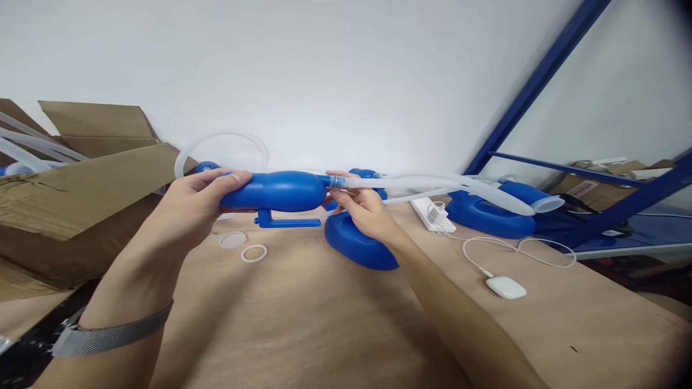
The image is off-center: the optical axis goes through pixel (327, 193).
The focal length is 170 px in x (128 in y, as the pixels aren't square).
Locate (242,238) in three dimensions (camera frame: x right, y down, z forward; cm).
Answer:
(-22.2, 15.8, 43.8)

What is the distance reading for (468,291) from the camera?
33.4cm

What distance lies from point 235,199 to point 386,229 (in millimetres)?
190

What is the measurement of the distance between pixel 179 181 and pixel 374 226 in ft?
0.783

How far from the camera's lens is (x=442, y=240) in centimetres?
47.1

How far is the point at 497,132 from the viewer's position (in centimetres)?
58.4

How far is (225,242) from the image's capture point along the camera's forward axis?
1.386 ft

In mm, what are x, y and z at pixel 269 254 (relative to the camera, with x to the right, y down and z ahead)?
(-136, 192, 397)

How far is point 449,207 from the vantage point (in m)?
0.567

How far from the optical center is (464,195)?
53.4 centimetres

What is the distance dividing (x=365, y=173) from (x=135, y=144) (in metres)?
0.646

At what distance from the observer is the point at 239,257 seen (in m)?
0.382

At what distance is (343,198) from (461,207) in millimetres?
519

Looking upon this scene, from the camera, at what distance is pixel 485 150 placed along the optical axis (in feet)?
2.048

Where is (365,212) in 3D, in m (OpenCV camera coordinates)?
(0.051, 0.035, 0.223)

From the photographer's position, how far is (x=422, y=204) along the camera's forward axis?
24.30 inches

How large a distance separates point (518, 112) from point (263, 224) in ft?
2.826
